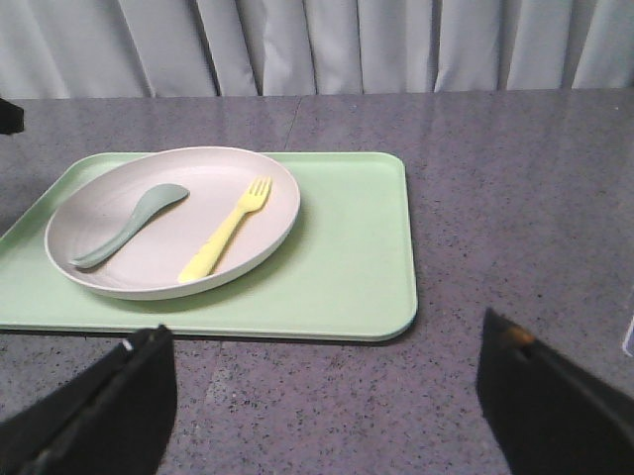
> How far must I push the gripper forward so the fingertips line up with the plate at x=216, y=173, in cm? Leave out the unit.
41.1
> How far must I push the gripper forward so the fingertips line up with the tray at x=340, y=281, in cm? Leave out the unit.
25.5
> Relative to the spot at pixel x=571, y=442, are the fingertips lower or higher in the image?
higher
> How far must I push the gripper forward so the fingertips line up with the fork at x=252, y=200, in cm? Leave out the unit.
36.2
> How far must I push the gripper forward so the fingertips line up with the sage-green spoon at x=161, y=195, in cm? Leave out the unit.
36.3
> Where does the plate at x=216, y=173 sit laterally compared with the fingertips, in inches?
4.4 to the left
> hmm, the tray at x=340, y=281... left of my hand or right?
right
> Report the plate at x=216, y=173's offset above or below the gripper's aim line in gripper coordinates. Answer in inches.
2.4 down
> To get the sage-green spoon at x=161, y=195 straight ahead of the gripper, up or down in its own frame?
down
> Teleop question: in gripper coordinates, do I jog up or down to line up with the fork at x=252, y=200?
down
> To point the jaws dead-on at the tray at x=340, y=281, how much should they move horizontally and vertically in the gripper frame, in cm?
1.7 to the right, 10.9 down
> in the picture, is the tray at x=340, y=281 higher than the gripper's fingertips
yes
